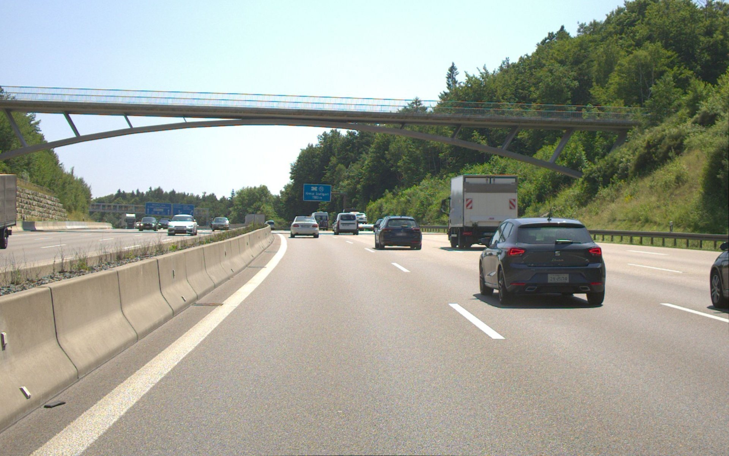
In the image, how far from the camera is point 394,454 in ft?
26.8

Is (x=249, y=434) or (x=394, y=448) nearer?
(x=394, y=448)

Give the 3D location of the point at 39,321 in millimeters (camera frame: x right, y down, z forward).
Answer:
(-2622, 794, 10572)

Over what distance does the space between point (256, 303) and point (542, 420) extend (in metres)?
11.7

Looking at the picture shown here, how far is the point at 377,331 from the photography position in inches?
648

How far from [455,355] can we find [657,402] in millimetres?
3692

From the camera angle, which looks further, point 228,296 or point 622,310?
point 228,296

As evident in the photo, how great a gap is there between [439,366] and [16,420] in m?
5.00

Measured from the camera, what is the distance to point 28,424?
9134 mm

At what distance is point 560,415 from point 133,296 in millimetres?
6889

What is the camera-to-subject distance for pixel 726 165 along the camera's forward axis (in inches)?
2772

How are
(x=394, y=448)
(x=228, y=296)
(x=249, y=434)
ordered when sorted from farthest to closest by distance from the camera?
1. (x=228, y=296)
2. (x=249, y=434)
3. (x=394, y=448)

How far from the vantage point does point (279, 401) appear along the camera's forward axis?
10531mm

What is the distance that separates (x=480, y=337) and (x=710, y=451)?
7.59 meters

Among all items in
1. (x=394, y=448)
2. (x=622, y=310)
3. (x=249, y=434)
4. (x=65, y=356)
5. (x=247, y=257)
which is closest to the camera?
(x=394, y=448)

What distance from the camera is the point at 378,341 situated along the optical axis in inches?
602

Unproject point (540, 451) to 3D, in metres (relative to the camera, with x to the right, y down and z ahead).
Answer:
(1.13, 1.43, 8.24)

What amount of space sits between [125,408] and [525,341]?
6494 mm

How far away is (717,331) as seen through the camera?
658 inches

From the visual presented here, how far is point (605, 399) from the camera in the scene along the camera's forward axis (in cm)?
1065

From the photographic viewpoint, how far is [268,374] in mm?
12120

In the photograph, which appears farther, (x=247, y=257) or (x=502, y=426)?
(x=247, y=257)

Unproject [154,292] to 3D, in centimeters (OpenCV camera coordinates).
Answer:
(-268, 89, 1675)
